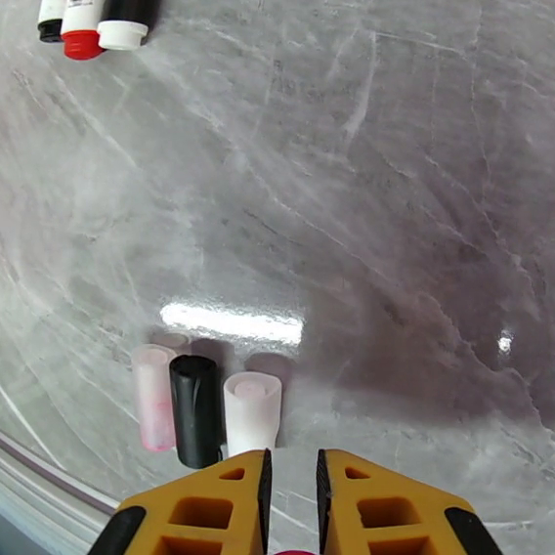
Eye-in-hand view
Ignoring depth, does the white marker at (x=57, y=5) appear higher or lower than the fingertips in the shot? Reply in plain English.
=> In the shot, the white marker at (x=57, y=5) appears higher than the fingertips.
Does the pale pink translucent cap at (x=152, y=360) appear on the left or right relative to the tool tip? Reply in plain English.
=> The pale pink translucent cap at (x=152, y=360) lies to the gripper's left.
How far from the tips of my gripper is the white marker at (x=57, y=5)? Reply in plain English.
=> The separation between the fingertips and the white marker at (x=57, y=5) measures 6.0 inches.
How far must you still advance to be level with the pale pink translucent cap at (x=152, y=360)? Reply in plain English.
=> Along the gripper's pointing direction, the pale pink translucent cap at (x=152, y=360) lies ahead of the fingertips by 1.5 inches.
